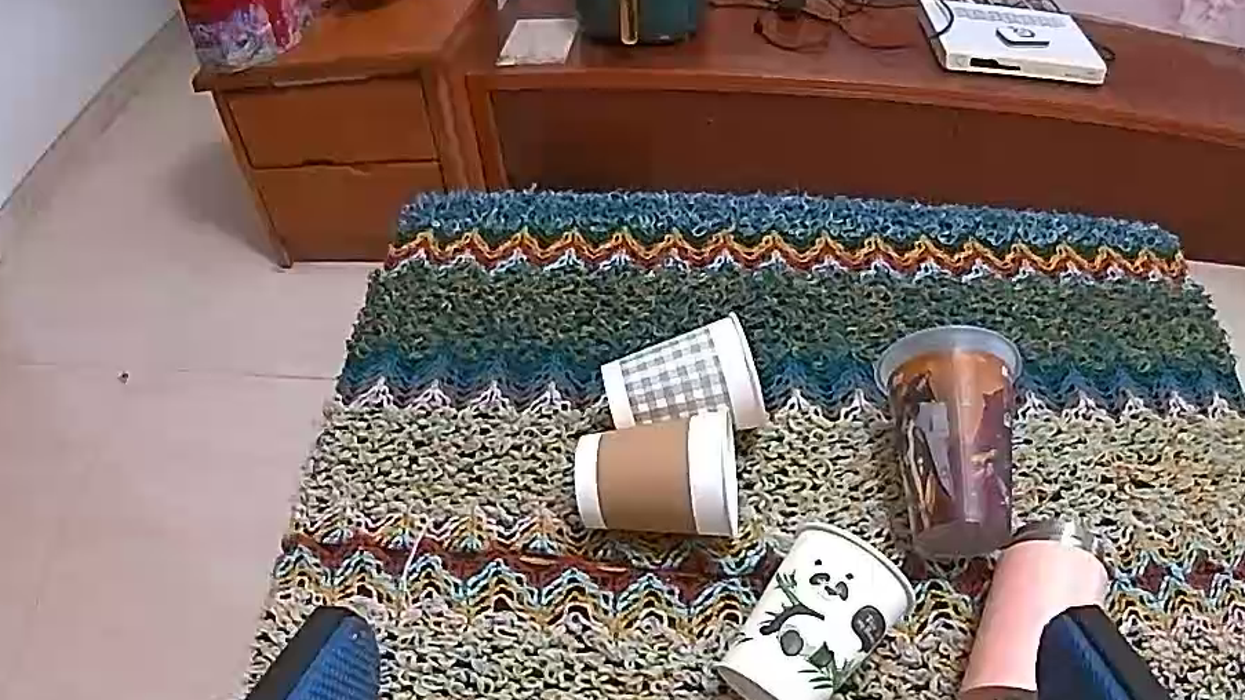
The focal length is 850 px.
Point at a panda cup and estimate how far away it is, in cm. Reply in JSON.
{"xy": [815, 624], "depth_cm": 37.5}
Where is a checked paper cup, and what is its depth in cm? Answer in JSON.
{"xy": [681, 378], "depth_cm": 46.9}
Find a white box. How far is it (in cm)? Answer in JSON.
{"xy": [1009, 39], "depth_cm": 138.0}
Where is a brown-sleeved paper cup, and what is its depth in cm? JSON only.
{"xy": [658, 476], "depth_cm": 43.1}
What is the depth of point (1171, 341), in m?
0.564
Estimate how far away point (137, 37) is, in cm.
211.8
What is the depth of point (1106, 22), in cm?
156.3
